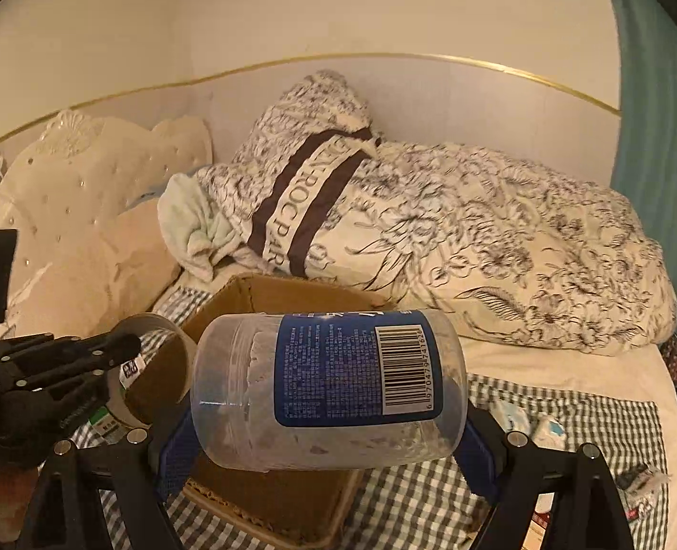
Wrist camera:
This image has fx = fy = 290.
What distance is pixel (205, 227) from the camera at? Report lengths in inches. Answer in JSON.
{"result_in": 25.7}
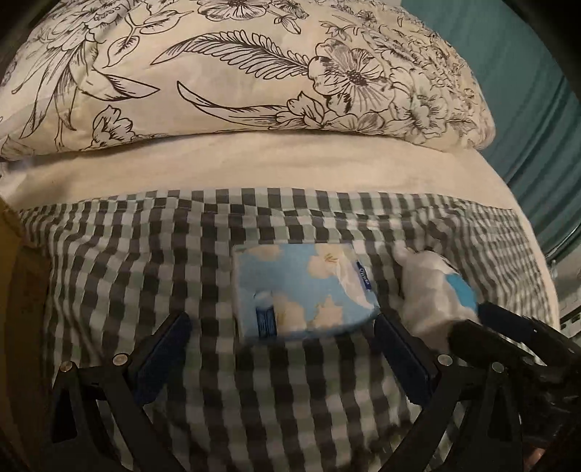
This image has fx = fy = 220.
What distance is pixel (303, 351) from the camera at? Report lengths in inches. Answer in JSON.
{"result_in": 4.3}
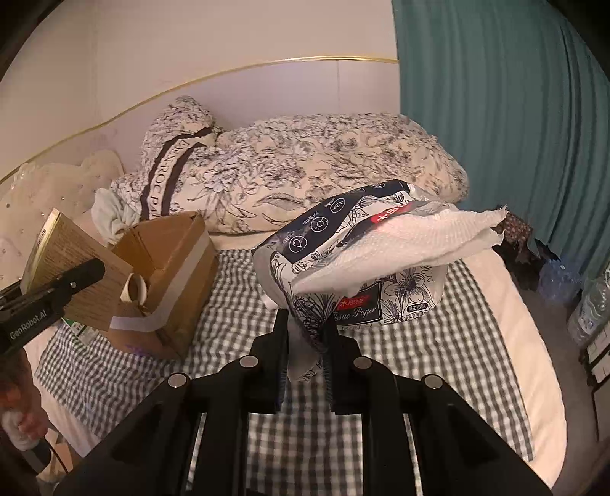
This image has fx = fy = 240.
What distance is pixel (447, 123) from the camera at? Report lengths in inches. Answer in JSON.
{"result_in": 41.3}
